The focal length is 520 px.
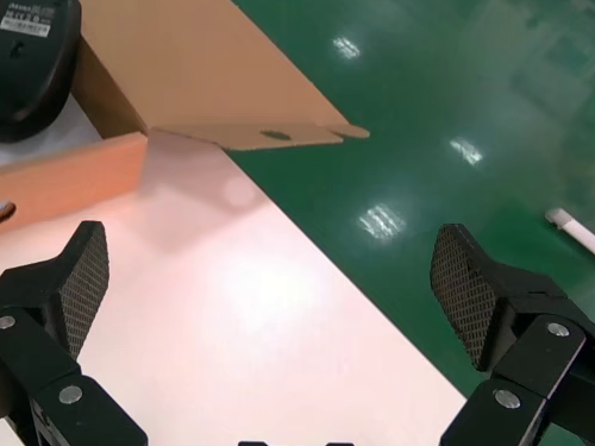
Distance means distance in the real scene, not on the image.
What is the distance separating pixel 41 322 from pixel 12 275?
1.7 centimetres

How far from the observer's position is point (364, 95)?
6.315 feet

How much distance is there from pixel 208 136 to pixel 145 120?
1.49 inches

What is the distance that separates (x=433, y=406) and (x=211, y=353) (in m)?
0.138

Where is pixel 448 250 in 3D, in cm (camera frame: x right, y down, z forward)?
(4.0, 0.7, 14.7)

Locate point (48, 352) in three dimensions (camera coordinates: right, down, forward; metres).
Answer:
(-0.043, 0.023, 0.087)

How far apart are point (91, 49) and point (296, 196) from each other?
116.5cm

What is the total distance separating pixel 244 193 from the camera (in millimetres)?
365

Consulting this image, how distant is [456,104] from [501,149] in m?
0.255

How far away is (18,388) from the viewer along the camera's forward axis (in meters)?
0.086

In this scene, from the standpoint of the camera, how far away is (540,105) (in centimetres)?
242.2

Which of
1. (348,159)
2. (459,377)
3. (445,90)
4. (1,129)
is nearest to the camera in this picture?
(1,129)

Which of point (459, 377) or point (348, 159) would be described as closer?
point (459, 377)

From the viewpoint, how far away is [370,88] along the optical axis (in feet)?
6.479

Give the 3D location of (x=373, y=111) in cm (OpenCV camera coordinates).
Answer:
(26.5, -40.1, 188.0)

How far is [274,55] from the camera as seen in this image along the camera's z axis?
464 mm

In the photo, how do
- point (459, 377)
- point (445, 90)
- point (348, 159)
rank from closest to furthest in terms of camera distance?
point (459, 377) < point (348, 159) < point (445, 90)

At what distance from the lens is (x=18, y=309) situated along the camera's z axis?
9.8 cm

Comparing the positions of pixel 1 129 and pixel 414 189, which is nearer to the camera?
pixel 1 129

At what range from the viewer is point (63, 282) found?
0.359ft

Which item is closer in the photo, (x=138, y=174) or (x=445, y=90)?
(x=138, y=174)

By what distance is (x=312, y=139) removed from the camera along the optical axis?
353 millimetres

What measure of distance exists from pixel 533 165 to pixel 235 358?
2.025 metres
